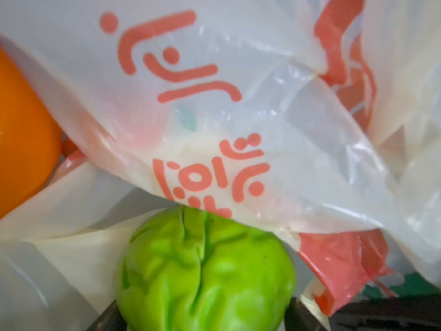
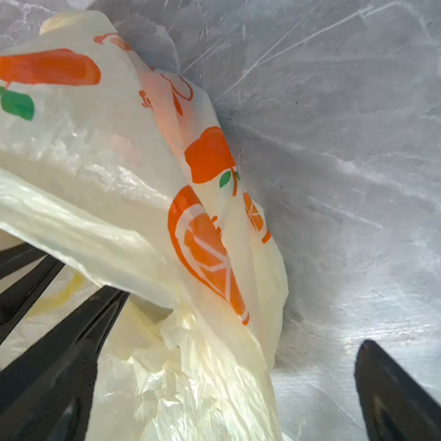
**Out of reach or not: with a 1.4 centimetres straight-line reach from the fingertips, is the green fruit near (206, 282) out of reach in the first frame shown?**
Yes

